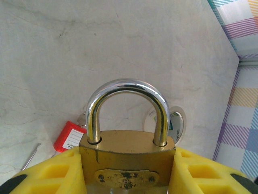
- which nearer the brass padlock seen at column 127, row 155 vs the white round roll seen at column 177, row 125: The brass padlock.
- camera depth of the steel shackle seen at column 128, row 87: 0.074 meters.
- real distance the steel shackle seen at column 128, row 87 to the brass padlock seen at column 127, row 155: 0.032 meters.
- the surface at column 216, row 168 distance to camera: 0.068 meters.
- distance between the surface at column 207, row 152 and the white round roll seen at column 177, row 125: 0.295 meters.
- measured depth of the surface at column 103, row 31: 0.279 meters.
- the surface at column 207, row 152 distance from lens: 0.582 meters.
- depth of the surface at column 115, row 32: 0.295 meters.
